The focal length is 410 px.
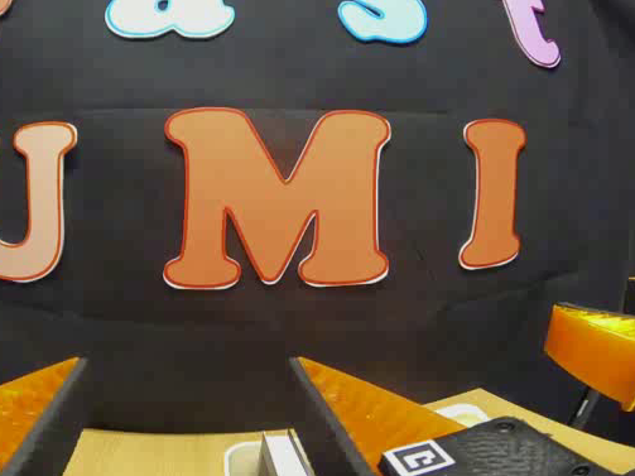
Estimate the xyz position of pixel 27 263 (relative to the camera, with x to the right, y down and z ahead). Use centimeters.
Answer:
(-29.3, 4.2, 33.9)

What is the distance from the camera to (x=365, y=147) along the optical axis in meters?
0.410

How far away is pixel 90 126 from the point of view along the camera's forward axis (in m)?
0.343

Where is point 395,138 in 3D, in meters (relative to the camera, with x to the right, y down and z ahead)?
(0.088, -0.115, 0.418)

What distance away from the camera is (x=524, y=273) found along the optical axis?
0.482m

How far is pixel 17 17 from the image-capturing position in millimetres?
298

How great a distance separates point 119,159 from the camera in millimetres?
356

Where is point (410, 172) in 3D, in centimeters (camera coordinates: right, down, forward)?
(10.4, -7.5, 42.8)

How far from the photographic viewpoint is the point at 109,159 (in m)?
0.353

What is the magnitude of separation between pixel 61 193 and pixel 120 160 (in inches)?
2.91

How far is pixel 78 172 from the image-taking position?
344 millimetres

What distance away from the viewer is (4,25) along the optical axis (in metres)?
0.295

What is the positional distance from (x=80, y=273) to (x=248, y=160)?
0.217 meters

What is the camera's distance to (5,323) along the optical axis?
344mm
